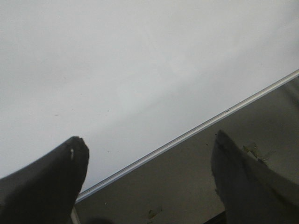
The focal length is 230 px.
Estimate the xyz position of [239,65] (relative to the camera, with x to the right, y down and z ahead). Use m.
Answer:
(0.164, -0.065, 0.421)

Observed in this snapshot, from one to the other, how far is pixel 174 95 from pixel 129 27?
145mm

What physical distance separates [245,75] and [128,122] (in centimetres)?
23.9

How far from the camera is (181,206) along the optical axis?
1.026 metres

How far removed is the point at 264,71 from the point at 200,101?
0.470 feet

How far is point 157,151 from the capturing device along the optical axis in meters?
0.457

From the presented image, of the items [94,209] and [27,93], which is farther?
[94,209]

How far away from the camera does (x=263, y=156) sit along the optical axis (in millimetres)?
1067

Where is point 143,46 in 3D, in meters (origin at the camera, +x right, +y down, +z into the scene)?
(-0.008, -0.081, 0.334)

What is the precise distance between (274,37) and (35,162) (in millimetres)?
448

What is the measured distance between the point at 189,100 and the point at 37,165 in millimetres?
355

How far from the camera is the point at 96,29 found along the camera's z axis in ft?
0.980

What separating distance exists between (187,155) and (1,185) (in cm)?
109.1

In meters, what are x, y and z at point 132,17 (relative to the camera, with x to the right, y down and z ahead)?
(-0.023, -0.112, 0.308)

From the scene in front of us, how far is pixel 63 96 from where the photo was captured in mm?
329

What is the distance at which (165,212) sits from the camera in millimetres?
1023

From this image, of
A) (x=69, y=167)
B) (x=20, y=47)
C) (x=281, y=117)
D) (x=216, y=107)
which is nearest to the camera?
(x=69, y=167)

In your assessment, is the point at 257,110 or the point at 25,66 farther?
the point at 257,110

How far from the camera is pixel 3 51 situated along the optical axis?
0.272 m

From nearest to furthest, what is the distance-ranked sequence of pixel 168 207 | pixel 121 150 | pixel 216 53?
pixel 216 53 → pixel 121 150 → pixel 168 207

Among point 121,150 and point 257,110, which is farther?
point 257,110

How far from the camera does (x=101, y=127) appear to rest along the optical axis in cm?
38.0

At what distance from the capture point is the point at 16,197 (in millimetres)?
66
